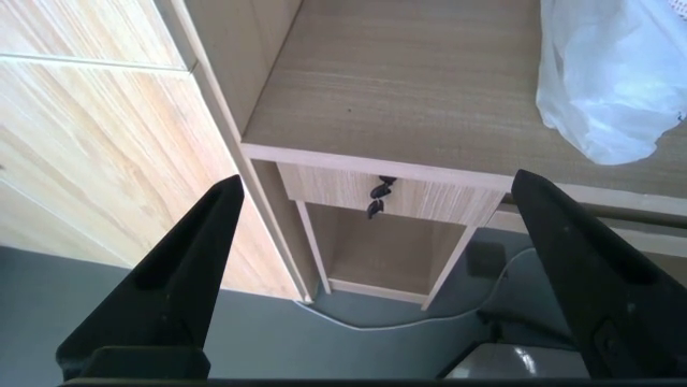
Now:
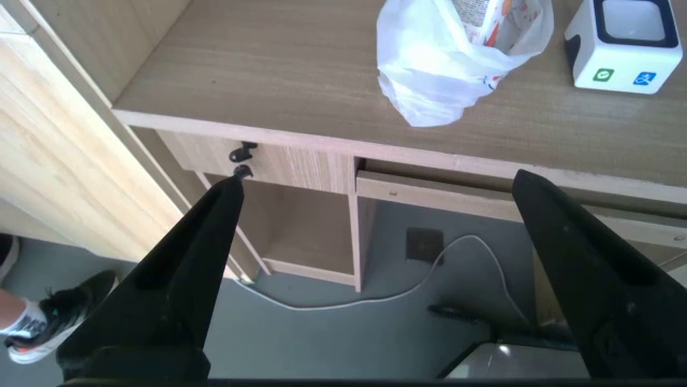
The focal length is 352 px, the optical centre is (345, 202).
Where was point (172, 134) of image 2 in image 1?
[295, 167]
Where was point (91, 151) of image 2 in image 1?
[200, 184]
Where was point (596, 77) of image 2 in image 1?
out of view
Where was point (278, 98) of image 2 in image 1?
[428, 129]
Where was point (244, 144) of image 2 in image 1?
[382, 179]
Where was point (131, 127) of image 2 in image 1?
[252, 160]
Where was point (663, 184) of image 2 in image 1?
out of view
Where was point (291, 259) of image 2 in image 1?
[358, 279]
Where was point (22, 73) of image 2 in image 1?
[159, 109]
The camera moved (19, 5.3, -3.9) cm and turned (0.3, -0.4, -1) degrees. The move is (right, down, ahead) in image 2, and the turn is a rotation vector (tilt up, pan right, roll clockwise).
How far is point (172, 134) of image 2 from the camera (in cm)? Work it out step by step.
Match in image 1: (295, 167)
Lens distortion: small
Without the rotation = (295, 167) rotated by (-0.3, 0.4, 1) degrees = (298, 168)
Shift in x = 298 - 172 = 126 px
Pixels from centre = 298 - 345 = -47 px
Depth = (focal length * move right - pixels from centre * move ahead) / shift = (352 * 19 - (-47) * (-3.9)) / 126 = (6688 - 183.3) / 126 = 6504.7 / 126 = 51.6 cm
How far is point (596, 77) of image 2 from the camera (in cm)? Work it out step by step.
Match in image 1: out of view, so can't triangulate
Depth by eye ≈ 43.1 cm
